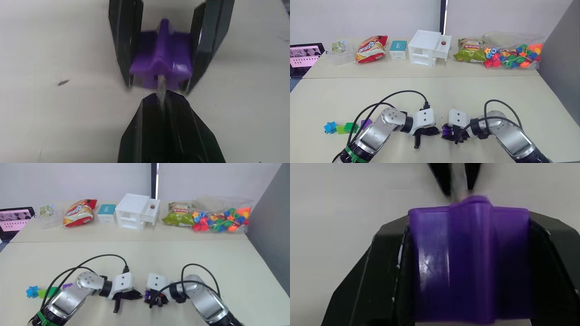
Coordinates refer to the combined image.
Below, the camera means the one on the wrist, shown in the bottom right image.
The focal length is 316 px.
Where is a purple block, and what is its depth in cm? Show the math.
Location: (468, 266)
Endpoints: (415, 262), (527, 258)
Size in pixels = sqrt((527 - 415)^2 + (262 - 258)^2) = 112 px
Actual size ≈ 2.8 cm
Distance = focal length * actual size / size in pixels = 316 * 2.8 / 112 = 7.9 cm
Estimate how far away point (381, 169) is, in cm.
10.7
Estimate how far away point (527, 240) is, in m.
0.08
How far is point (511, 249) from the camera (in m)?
0.08
